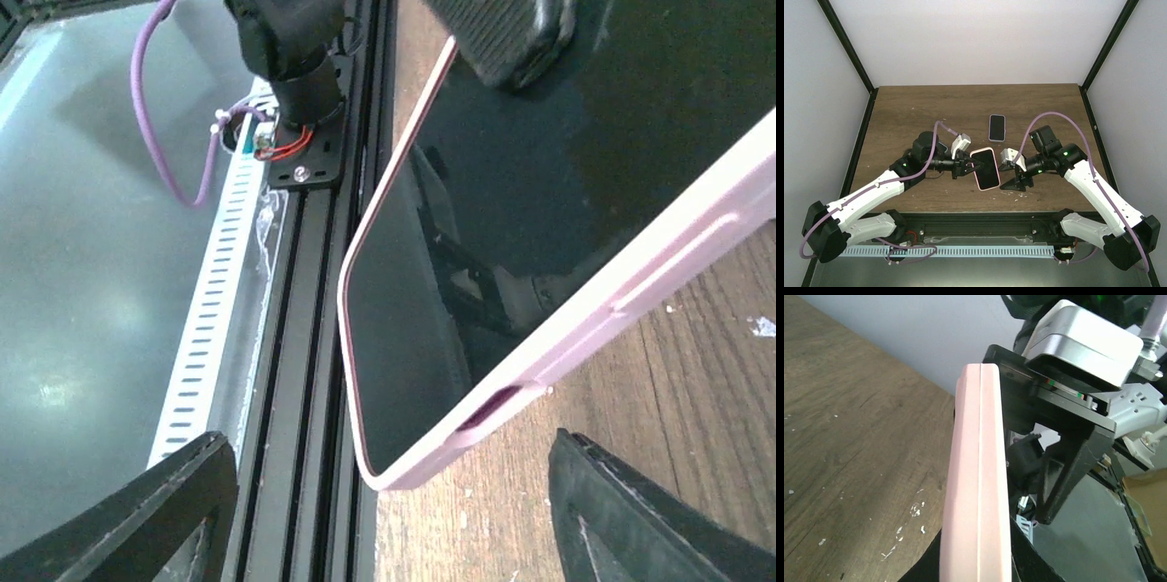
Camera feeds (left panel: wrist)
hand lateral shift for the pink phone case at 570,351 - 27 mm right
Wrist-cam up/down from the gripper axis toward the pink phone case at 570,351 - up
